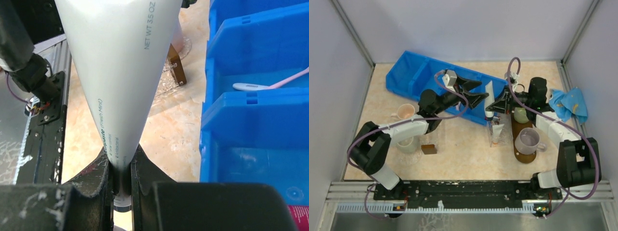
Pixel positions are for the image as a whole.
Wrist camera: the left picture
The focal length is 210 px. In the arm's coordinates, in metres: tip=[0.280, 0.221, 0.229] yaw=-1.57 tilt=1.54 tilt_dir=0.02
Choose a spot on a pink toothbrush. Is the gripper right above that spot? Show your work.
Pink toothbrush: at (295, 76)
Where the gripper would land: (180, 214)
Offset right in the picture ≈ 0.219 m
Offset up in the picture ≈ 0.184 m
Picture right, in the arm's axes = (cos(yaw), sin(yaw)) = (cos(-1.57), sin(-1.57)) = (0.001, -1.000)
Picture up, in the arm's axes = (-sin(yaw), cos(yaw)) = (1.000, 0.001)
Move = offset right · picture right + offset up · picture up = 0.219 · (0.001, -1.000) + 0.184 · (1.000, 0.001) = (0.184, -0.219) m
Target = tip + move = (0.280, 0.221) + (0.184, -0.219) = (0.464, 0.002) m
Distance to move = √(0.184² + (-0.219)²) = 0.286 m
Lined up (within 0.02 m)? 0.286 ≥ 0.02, so no
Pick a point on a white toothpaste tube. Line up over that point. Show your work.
White toothpaste tube: at (119, 72)
Where the gripper would land: (180, 214)
Offset right in the picture ≈ 0.031 m, ignoring height (the point only appears left of the landing spot because of the viewpoint)
Offset up in the picture ≈ -0.023 m, ignoring height (the point only appears above the landing spot because of the viewpoint)
Picture right, in the arm's axes = (cos(yaw), sin(yaw)) = (cos(-1.57), sin(-1.57)) = (0.001, -1.000)
Picture up, in the arm's axes = (-sin(yaw), cos(yaw)) = (1.000, 0.001)
Move = offset right · picture right + offset up · picture up = 0.031 · (0.001, -1.000) + (-0.023) · (1.000, 0.001) = (-0.023, -0.031) m
Target = tip + move = (0.280, 0.221) + (-0.023, -0.031) = (0.257, 0.190) m
Distance to move = √((-0.023)² + (-0.031)²) = 0.039 m
Lined up to begin with (within 0.02 m)? 0.039 ≥ 0.02, so no
